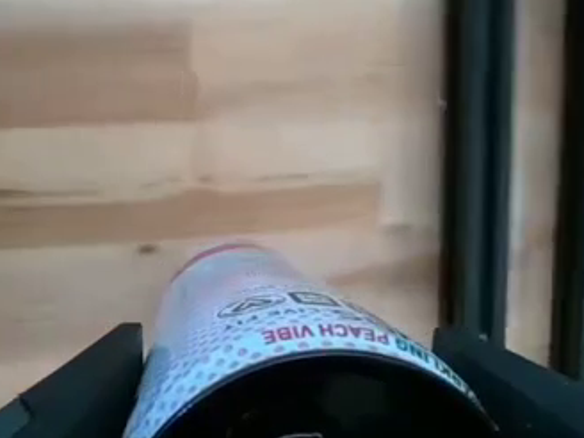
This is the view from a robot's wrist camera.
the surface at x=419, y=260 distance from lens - 249 millimetres.
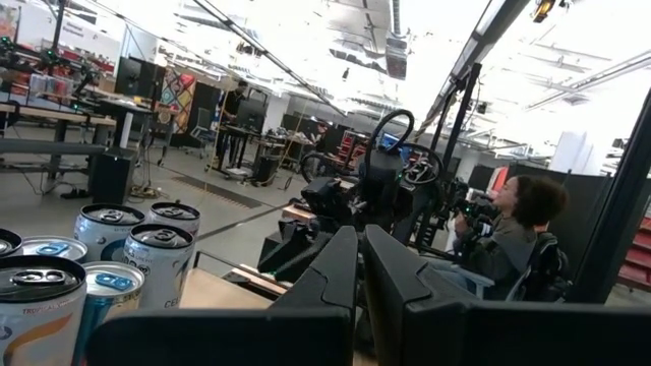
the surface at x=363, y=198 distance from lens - 458 millimetres.
